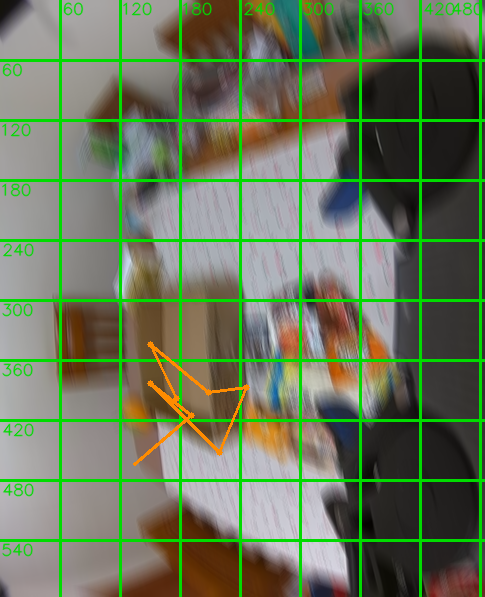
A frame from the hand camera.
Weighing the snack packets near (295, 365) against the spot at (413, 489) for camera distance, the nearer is the spot at (413, 489).
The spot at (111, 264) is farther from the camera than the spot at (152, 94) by 0.34 m.
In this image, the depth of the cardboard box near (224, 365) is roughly 0.41 m.
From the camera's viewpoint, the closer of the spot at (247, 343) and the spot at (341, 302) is the spot at (341, 302).
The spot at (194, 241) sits 0.55 m from the camera.
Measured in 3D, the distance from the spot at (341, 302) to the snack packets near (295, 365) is 0.10 m.
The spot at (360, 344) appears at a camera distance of 0.32 m.
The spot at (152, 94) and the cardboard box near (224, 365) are 1.34 m apart.
